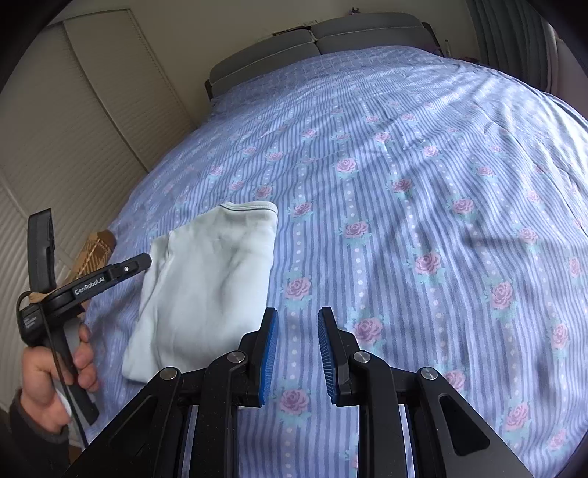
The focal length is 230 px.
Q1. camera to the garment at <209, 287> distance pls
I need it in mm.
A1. From the viewpoint of this photo, the garment at <209, 287> is 187 millimeters away.

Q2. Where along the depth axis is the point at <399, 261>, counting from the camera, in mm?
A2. The point at <399, 261> appears at a camera distance of 158 millimeters.

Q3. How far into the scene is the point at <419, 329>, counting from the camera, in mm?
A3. The z-distance from the camera to the point at <419, 329> is 126 millimeters.

